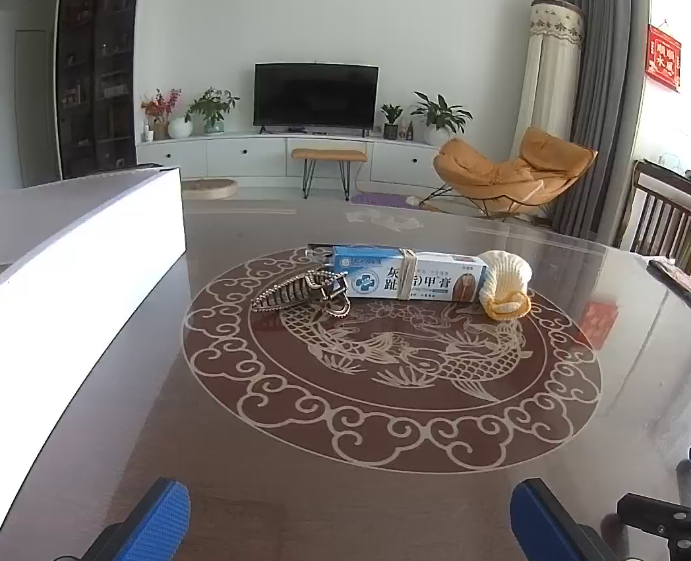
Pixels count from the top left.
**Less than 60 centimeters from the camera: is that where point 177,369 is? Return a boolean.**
true

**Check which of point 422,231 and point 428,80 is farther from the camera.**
Looks like point 428,80.

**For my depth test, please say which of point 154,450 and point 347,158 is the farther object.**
Point 347,158 is the farther one.

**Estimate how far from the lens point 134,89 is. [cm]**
266.8 centimeters.

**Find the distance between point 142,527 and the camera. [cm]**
That's 7.4 centimeters.

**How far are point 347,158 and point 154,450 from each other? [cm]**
Just about 259.0 centimeters.

